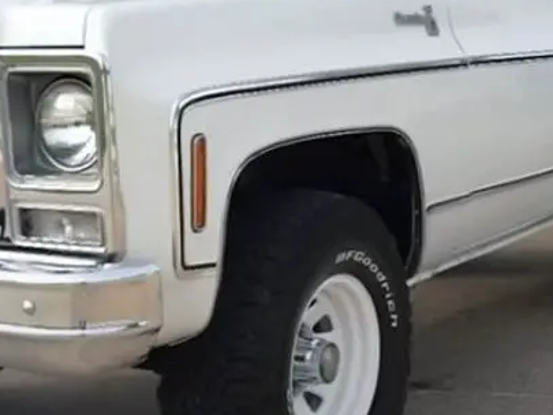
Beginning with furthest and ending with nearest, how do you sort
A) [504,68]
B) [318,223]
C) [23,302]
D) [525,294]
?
1. [525,294]
2. [504,68]
3. [318,223]
4. [23,302]

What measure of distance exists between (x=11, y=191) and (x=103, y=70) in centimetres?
37

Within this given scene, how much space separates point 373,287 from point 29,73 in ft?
4.03

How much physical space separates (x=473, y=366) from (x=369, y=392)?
1761 mm

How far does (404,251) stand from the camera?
4.40m

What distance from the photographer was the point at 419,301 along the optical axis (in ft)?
23.3

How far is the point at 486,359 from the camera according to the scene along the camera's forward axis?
19.2ft

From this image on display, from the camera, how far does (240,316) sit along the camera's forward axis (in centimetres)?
351

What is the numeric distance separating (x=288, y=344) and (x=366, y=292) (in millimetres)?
452

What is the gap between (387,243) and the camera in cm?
402

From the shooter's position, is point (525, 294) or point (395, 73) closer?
point (395, 73)

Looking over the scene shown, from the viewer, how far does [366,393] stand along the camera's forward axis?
4.06 m

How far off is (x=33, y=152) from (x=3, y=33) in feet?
0.91

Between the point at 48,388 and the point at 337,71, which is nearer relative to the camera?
the point at 337,71

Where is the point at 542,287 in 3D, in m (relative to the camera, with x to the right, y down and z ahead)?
(1.32, 0.40, 7.36)

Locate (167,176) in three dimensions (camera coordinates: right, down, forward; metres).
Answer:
(-0.24, -0.07, 3.22)

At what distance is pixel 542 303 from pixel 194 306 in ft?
12.9

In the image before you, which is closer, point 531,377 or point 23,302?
point 23,302

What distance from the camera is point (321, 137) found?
12.3 ft

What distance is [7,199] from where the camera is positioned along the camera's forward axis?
10.7 feet

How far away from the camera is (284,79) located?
358 centimetres

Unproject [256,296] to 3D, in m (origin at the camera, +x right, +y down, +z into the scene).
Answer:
(-0.05, 0.22, 3.52)

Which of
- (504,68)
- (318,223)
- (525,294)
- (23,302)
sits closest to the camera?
(23,302)
